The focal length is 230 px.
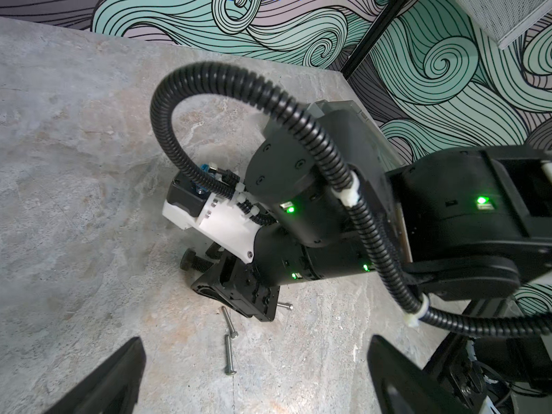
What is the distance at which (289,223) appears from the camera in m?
0.140

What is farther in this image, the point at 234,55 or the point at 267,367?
the point at 234,55

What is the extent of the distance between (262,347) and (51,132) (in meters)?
0.372

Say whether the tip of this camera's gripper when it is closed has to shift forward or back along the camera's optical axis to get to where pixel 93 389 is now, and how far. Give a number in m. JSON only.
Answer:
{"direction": "back", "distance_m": 0.033}

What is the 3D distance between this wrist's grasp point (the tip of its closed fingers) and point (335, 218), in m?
0.072

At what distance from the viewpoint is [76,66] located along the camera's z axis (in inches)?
13.25

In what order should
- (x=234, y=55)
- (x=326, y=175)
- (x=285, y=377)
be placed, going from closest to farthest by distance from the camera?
(x=326, y=175)
(x=285, y=377)
(x=234, y=55)

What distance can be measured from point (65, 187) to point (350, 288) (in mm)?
431

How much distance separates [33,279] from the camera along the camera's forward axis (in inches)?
8.24

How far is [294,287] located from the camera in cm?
35.0

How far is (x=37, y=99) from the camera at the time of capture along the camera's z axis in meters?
0.286

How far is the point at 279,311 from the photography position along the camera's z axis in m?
0.321

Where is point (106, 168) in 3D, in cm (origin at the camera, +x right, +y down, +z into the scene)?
(-22.5, -4.7, 29.1)

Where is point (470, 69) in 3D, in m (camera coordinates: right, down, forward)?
(0.484, -0.322, 0.632)

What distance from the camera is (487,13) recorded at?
0.518 meters

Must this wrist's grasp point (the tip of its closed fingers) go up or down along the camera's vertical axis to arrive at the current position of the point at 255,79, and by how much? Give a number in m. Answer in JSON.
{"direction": "up", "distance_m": 0.097}

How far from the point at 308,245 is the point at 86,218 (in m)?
0.263

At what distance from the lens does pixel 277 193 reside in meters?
0.123

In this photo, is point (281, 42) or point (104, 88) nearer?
point (104, 88)

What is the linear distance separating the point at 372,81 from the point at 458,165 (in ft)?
2.548

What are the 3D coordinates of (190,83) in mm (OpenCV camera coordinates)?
(-34, -46, 90)

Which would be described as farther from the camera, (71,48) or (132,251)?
(71,48)

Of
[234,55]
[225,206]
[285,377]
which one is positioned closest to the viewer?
[225,206]

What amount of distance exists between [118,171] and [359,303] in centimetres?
41.4

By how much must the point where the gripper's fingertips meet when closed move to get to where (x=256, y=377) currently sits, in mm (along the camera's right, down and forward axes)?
(-16, 137, 176)

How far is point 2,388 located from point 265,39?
2.388 feet

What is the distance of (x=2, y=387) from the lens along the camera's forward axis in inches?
6.73
